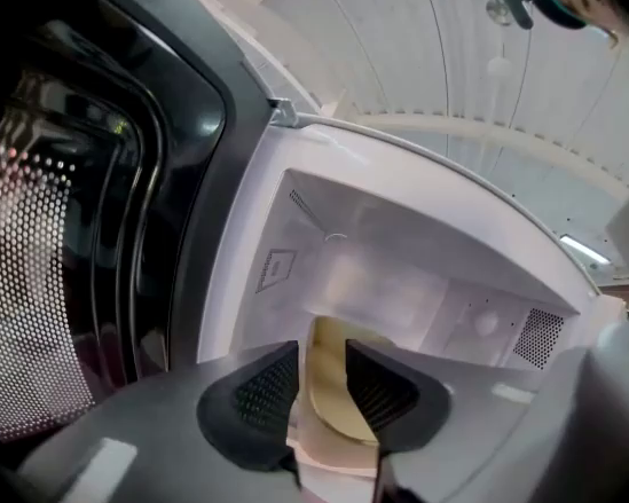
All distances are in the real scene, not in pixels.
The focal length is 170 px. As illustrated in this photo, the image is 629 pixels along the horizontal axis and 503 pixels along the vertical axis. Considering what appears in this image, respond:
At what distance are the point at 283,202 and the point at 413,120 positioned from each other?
8.150ft

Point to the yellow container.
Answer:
(331,399)

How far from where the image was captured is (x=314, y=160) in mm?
86

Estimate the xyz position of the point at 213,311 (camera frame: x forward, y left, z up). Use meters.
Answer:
(0.086, 0.056, -0.033)

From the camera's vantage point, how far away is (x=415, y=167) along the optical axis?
7.7 centimetres

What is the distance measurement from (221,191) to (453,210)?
0.112m

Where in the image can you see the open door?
(65, 278)

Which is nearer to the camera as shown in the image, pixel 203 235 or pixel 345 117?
pixel 203 235

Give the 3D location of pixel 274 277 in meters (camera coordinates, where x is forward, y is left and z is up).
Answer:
(0.229, 0.054, -0.035)

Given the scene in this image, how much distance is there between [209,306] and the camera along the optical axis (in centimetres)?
8.4

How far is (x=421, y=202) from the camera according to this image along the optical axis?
0.077m

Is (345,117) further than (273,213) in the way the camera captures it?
Yes

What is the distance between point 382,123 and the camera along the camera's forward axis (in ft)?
6.125

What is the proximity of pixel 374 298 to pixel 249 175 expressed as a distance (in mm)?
338

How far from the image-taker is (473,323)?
0.630 feet

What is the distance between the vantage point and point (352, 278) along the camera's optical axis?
0.359 m

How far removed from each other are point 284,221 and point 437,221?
9.2 centimetres

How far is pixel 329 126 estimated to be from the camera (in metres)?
0.084

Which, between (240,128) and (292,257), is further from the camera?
(292,257)
